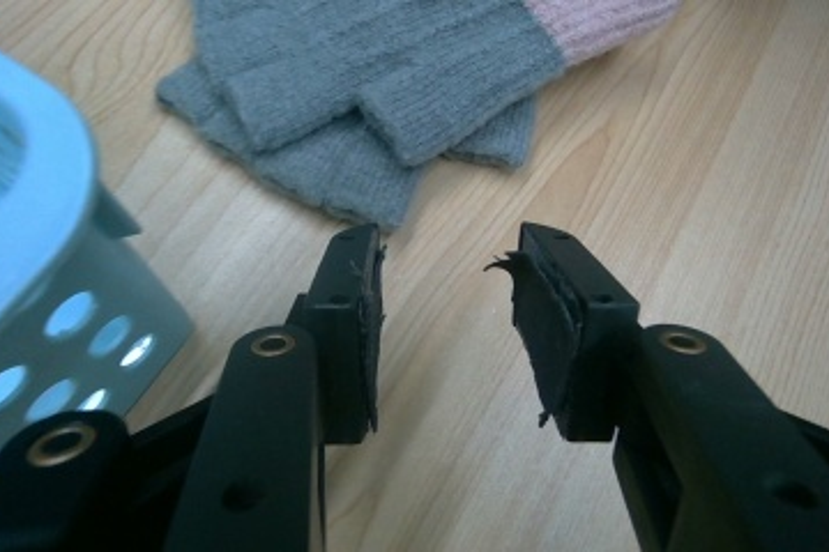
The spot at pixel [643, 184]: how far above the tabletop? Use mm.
0 mm
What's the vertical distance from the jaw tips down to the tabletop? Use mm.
37 mm
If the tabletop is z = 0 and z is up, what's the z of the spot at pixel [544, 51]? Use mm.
23 mm
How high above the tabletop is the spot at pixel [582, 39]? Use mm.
24 mm
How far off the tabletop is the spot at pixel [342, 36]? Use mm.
16 mm
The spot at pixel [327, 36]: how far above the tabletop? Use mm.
15 mm
